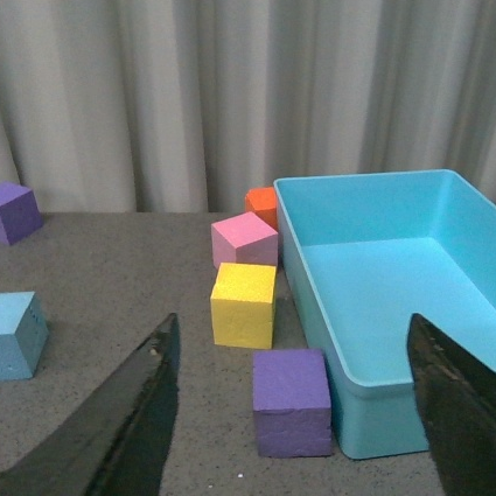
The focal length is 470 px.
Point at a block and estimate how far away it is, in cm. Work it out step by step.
Position in the image: (291, 388)
Endpoints: (290, 350), (293, 456)
Span in the image = √((293 - 290)² + (456 - 350)²) = 106 px
Physical span ≈ 8.1 cm
Distance from the camera = focal length × physical span / span in the image = 470 × 8.1 / 106 = 35.9 cm
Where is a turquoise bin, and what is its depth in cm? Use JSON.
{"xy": [382, 248], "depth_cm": 62.5}
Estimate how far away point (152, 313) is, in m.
0.52
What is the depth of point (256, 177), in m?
0.72
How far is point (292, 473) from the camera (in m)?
0.36
